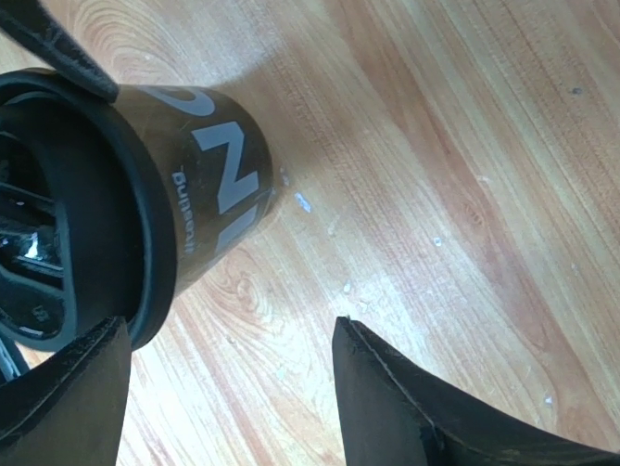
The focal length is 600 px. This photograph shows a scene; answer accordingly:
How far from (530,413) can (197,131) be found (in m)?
0.158

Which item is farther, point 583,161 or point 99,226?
point 583,161

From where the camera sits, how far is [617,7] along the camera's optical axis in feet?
0.624

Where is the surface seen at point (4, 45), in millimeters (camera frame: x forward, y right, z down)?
(284, -152, -94)

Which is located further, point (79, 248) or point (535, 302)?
point (535, 302)

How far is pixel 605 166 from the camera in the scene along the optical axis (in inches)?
7.91

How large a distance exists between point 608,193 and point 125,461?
273 millimetres

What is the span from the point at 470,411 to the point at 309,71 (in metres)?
0.166

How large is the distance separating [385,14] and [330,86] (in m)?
0.031

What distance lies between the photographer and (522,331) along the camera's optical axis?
0.732 ft

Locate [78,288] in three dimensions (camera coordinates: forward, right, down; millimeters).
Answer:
(144, -58, 14)

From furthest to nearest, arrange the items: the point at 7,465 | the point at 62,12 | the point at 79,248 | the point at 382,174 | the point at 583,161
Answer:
1. the point at 62,12
2. the point at 382,174
3. the point at 583,161
4. the point at 79,248
5. the point at 7,465

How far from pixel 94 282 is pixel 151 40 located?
5.57 inches

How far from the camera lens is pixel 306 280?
252 millimetres

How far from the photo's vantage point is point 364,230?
0.236 m

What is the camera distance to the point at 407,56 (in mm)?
215

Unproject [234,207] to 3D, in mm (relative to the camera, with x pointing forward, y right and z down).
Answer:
(202, -26, -9)

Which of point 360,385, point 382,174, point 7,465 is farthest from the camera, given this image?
point 382,174

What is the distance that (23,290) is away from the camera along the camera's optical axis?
0.541 ft

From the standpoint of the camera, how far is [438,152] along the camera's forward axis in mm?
219

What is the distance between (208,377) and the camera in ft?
0.934

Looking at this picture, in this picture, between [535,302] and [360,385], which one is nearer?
[360,385]

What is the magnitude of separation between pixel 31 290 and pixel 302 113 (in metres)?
0.122
